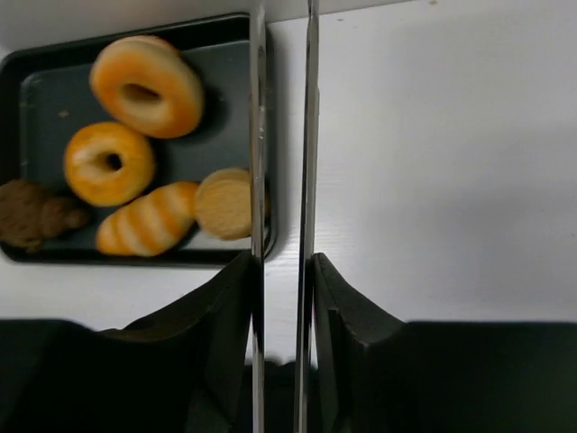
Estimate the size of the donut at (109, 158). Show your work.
Real size ~ 8.4 cm
Edges: (109, 122), (109, 206)
Size in pixels = 206 - 122 = 84 px
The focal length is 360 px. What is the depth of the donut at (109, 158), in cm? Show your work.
Distance = focal length * real size / size in pixels = 360 * 8.4 / 84 = 36.0 cm
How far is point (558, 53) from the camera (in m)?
0.284
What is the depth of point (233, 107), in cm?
35.2
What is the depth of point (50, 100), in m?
0.409
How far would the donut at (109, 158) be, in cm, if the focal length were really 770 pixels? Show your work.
Distance = focal length * real size / size in pixels = 770 * 8.4 / 84 = 77.0 cm
